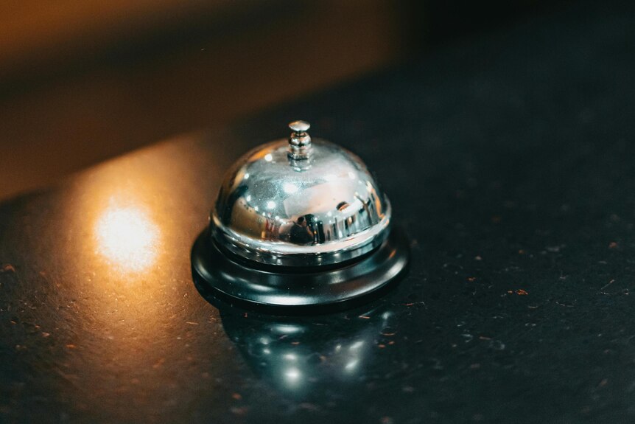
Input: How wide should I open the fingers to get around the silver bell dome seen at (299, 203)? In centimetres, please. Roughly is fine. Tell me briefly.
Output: roughly 7 centimetres
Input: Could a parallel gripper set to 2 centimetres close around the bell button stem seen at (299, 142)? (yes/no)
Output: yes
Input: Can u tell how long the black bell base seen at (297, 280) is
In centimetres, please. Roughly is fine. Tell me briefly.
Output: I'd put the black bell base seen at (297, 280) at 8 centimetres.
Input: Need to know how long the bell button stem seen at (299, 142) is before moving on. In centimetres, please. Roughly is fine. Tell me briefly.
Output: I make the bell button stem seen at (299, 142) about 2 centimetres.
